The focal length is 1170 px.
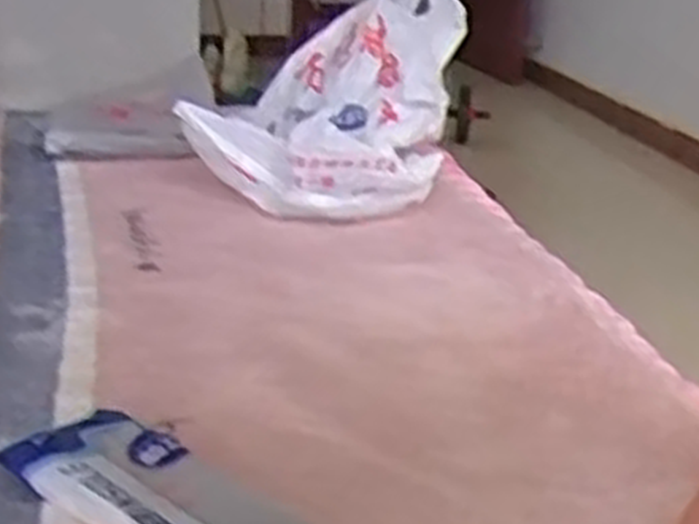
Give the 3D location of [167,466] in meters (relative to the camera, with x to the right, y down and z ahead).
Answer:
(-0.126, 0.142, 0.833)

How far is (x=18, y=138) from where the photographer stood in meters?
2.023

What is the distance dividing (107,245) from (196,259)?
0.452 feet

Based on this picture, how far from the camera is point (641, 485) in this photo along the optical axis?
0.860 metres

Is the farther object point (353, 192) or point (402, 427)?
point (353, 192)

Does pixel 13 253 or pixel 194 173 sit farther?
pixel 194 173

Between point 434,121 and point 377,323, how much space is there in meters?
0.595

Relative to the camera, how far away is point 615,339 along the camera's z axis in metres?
1.129

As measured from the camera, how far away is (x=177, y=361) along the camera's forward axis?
1.077 metres

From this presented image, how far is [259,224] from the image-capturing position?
146.9 cm

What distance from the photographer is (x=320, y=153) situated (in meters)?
1.501

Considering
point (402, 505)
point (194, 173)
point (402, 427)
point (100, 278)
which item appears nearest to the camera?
point (402, 505)

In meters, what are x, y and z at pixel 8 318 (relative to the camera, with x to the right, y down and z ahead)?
(-0.330, 0.054, 1.167)

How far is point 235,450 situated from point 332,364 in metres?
0.199

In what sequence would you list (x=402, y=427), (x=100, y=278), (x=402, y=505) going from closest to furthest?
(x=402, y=505) → (x=402, y=427) → (x=100, y=278)

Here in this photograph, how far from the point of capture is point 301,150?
1.496 meters

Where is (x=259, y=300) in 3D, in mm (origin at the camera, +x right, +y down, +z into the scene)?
(-92, 40, 1222)

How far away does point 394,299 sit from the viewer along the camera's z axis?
1.217m

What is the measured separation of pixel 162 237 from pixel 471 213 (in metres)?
0.410

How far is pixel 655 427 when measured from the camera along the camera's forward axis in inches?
37.46

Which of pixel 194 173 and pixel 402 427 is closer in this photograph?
pixel 402 427

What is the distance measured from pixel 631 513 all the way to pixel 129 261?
72.3cm

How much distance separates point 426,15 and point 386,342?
0.708m
